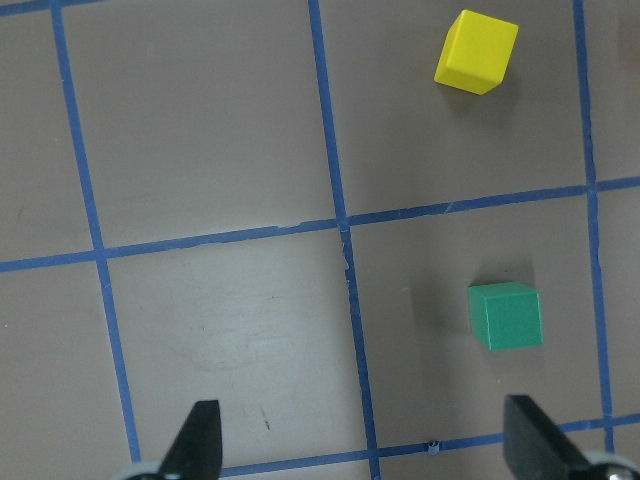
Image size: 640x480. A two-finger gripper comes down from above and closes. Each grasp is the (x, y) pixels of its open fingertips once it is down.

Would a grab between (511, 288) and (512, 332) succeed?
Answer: No

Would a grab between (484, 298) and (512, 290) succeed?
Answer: No

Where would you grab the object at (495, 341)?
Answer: [[492, 273], [492, 352]]

